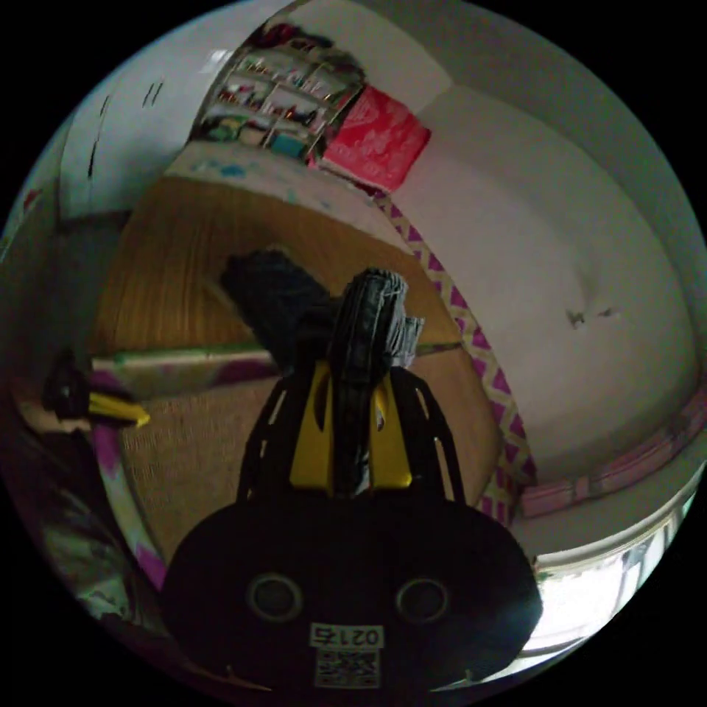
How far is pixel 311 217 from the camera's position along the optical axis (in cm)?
126.4

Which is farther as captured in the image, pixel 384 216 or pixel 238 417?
pixel 384 216

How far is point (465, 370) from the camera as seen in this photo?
1.682 meters

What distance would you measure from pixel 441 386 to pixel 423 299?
2.724ft

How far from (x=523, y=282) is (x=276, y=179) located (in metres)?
2.402

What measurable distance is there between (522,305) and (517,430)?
4.071 ft

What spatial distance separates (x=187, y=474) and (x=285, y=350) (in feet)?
1.547

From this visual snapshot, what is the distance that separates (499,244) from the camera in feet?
5.337

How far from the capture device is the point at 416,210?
218.8 cm

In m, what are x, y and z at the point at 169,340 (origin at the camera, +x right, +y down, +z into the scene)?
(-0.540, -0.053, 0.465)

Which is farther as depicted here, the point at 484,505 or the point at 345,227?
the point at 345,227

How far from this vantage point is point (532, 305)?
1523mm

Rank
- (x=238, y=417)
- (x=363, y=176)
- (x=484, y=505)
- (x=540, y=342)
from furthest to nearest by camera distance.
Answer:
(x=363, y=176), (x=540, y=342), (x=484, y=505), (x=238, y=417)

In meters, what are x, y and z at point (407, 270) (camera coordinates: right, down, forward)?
(0.489, -0.827, 1.835)

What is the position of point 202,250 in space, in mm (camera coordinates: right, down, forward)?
(-623, -441, 646)

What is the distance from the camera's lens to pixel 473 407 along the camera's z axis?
1498mm

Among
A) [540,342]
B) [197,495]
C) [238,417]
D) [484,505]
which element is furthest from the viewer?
[540,342]

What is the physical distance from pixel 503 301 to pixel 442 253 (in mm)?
868

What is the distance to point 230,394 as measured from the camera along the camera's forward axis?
1.811 ft

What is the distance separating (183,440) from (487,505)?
5.782ft

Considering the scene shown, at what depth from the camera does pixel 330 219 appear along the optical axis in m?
1.424

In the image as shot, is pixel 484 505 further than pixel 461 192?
No

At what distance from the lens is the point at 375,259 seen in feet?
5.018
